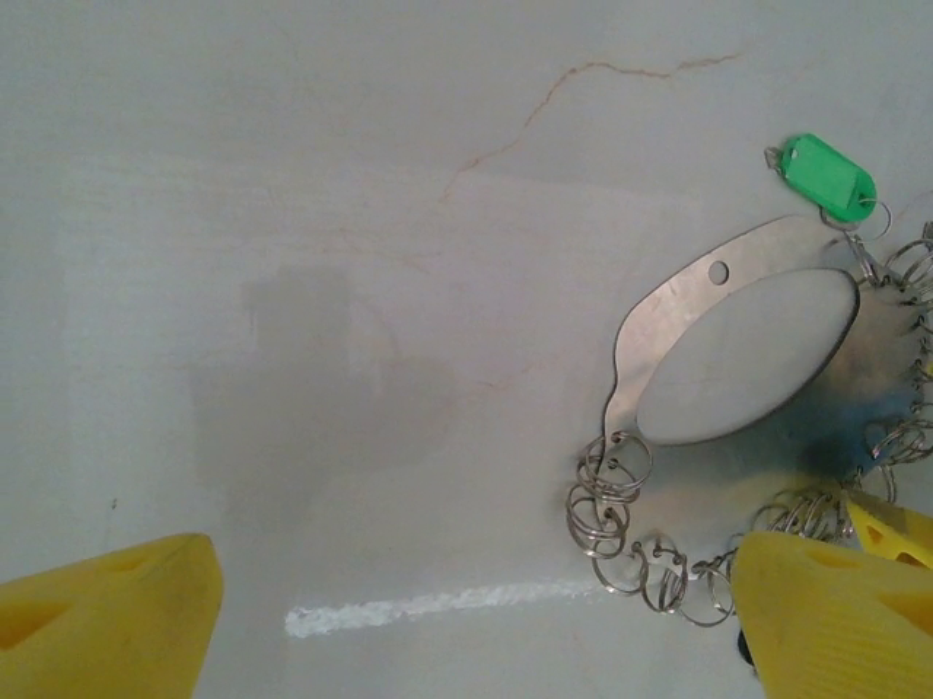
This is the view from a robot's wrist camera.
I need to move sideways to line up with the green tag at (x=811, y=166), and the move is 13.2 centimeters right.
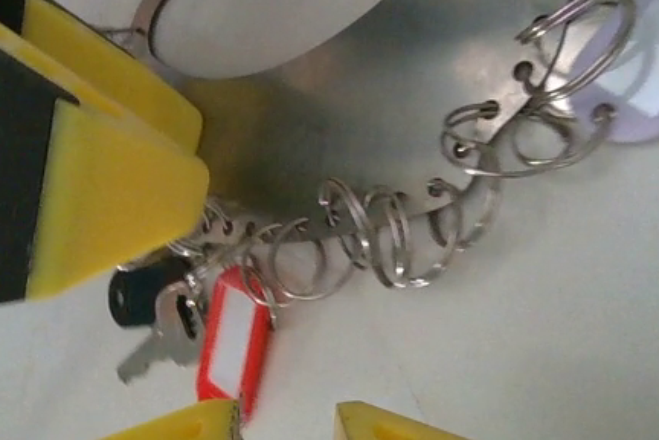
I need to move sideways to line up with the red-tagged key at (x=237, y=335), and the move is 1.4 centimeters left.
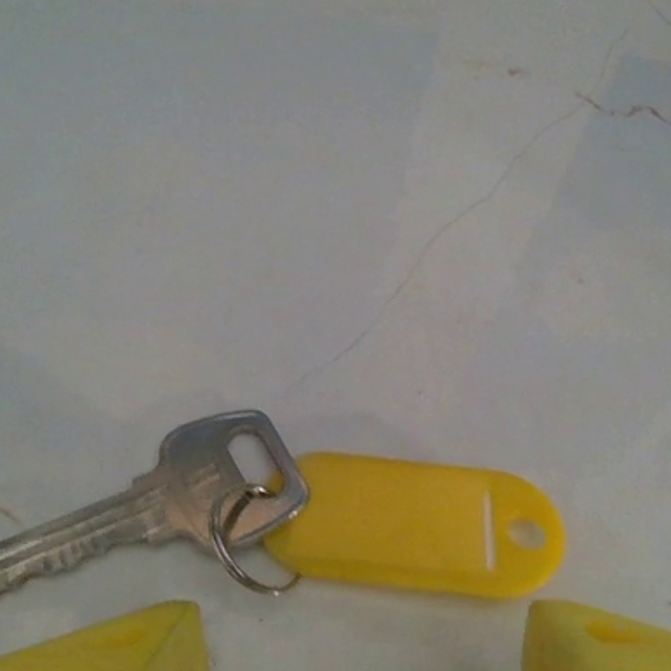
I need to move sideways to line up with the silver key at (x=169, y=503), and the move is 3.1 centimeters left.
